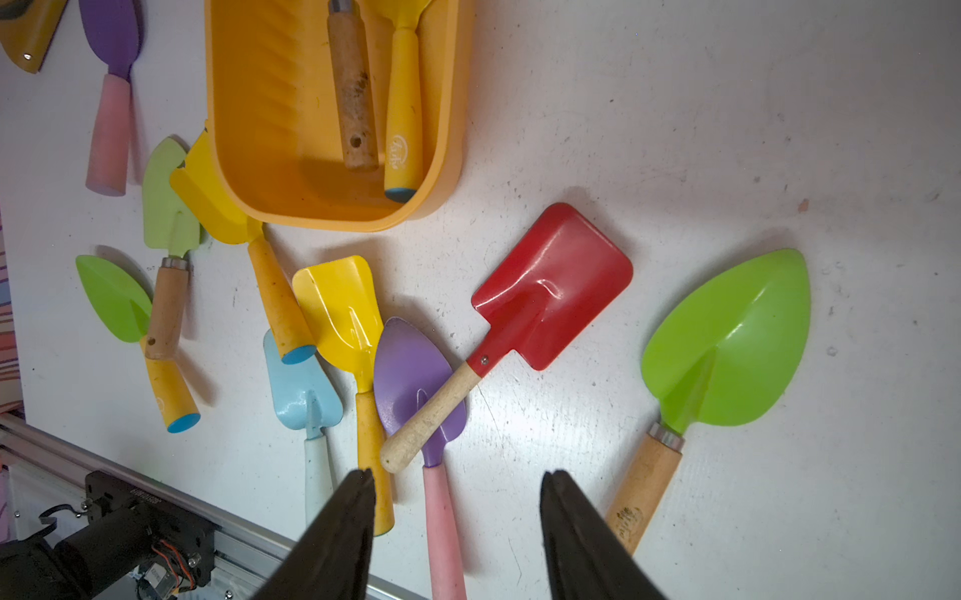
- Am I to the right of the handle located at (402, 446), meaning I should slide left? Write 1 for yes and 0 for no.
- 1
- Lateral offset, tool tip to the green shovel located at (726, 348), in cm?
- right by 15.3 cm
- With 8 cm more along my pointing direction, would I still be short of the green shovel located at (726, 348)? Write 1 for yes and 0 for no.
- 1
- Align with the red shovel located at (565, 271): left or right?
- right
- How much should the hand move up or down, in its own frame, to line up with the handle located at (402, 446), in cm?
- down by 10.3 cm
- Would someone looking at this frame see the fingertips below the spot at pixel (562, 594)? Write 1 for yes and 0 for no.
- 0
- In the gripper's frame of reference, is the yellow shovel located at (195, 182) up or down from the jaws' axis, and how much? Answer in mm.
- up by 42 mm
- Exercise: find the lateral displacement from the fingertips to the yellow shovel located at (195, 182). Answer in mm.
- left by 242 mm
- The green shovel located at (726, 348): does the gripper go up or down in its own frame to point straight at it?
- down
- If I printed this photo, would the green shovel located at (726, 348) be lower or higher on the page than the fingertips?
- higher
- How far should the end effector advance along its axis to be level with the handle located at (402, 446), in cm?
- approx. 10.4 cm
